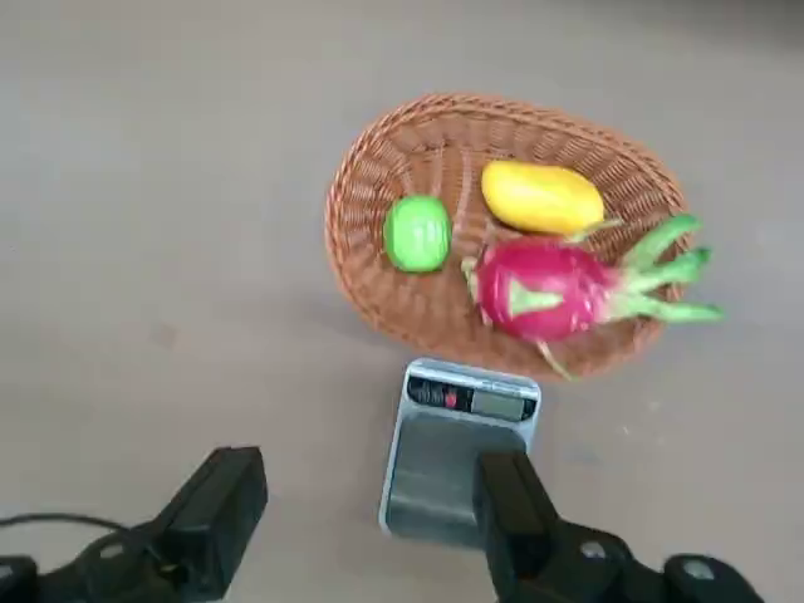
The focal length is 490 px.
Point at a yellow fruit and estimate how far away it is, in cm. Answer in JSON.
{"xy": [534, 197], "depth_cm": 45.0}
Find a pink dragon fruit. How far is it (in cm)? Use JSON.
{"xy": [545, 292], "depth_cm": 40.4}
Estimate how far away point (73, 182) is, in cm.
53.4
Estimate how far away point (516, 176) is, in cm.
45.4
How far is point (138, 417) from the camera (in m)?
0.562
